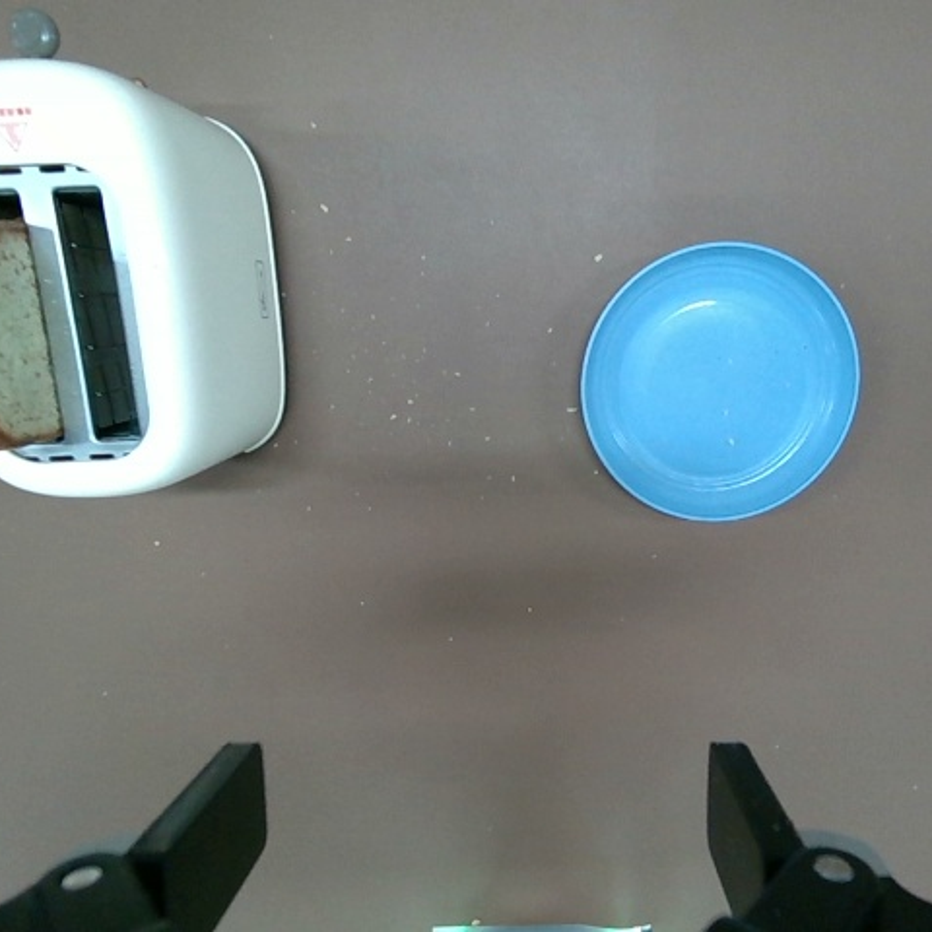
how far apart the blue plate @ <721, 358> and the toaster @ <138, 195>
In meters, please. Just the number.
0.380
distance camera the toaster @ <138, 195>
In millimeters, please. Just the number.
375
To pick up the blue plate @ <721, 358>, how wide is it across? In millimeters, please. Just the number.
197
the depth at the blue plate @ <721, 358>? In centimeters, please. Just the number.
54.7
